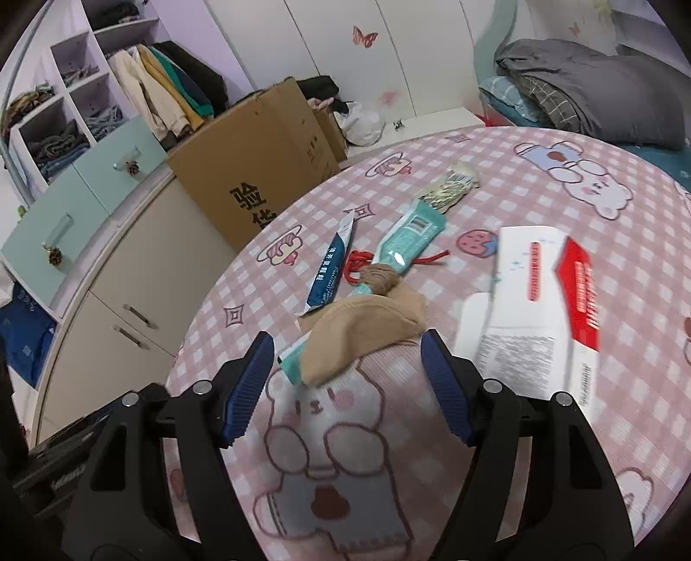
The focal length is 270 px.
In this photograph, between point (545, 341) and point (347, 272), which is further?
point (347, 272)

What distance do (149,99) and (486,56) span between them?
148.0 cm

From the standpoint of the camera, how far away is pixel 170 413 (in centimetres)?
6.2

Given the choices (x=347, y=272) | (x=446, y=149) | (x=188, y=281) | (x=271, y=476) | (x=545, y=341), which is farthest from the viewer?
(x=188, y=281)

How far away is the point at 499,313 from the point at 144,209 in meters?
0.900

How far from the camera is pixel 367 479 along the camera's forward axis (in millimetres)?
95

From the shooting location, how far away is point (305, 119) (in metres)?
0.790

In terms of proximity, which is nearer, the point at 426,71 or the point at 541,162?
the point at 541,162

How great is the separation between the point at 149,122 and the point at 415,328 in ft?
3.626

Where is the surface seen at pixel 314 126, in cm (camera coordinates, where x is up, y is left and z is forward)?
(50.2, 11.8, 86.5)

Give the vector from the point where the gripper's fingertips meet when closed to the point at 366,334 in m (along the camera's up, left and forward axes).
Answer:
(0.001, -0.009, 0.005)

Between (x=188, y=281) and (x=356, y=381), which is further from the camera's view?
(x=188, y=281)

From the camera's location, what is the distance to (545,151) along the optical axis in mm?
195

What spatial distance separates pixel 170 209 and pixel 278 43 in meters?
0.936

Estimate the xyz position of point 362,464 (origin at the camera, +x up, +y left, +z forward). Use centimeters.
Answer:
(-9.5, -0.7, 10.1)

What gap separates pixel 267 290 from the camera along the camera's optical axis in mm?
211

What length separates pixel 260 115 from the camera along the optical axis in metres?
0.599

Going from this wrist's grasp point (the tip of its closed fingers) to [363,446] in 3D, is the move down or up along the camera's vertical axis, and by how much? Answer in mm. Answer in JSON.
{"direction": "down", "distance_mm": 51}

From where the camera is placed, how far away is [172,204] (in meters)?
0.748

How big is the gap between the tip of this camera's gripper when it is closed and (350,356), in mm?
15

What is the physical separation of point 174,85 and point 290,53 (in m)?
0.579

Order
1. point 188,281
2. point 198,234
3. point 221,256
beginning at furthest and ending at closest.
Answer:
point 221,256 → point 198,234 → point 188,281

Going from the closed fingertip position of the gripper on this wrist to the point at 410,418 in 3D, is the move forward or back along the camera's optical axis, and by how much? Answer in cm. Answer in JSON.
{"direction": "back", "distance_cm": 2.0}

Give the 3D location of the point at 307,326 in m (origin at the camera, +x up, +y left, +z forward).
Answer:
(-0.039, 0.025, 0.167)

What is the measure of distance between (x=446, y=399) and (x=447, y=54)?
4.641 feet

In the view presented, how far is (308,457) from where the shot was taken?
111 millimetres

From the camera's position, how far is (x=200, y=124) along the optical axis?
2.723ft
